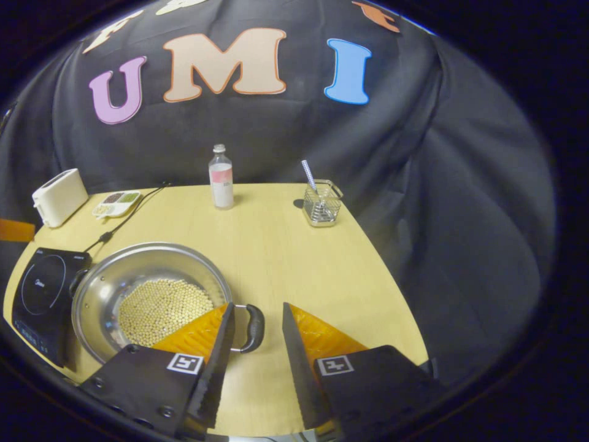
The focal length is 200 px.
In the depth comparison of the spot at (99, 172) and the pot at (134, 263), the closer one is the pot at (134, 263).
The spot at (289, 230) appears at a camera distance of 470 millimetres.
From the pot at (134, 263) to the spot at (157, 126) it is 530 millimetres.
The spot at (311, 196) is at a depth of 485 millimetres.
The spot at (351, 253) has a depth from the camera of 419 millimetres.
